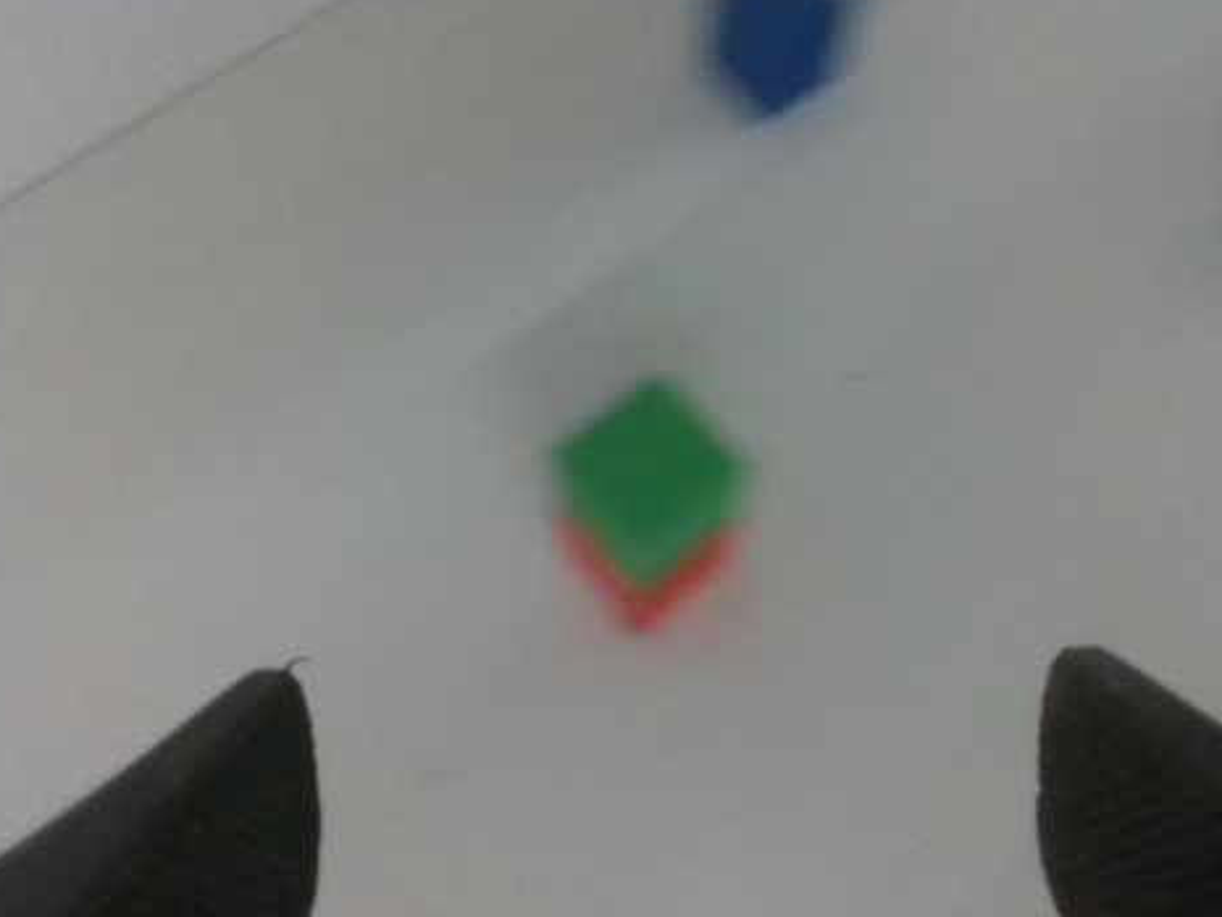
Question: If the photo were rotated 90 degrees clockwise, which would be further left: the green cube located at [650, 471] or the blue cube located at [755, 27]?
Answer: the green cube

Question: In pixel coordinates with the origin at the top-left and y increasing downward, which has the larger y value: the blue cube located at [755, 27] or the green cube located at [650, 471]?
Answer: the green cube

